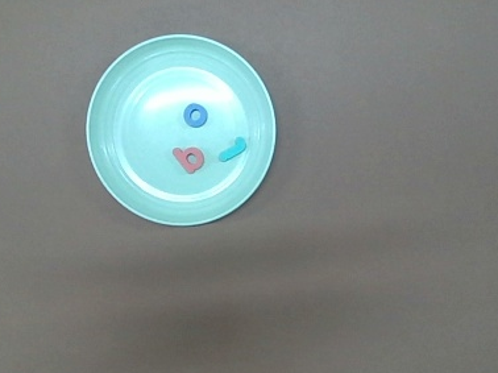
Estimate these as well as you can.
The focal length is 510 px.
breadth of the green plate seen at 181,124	8 inches
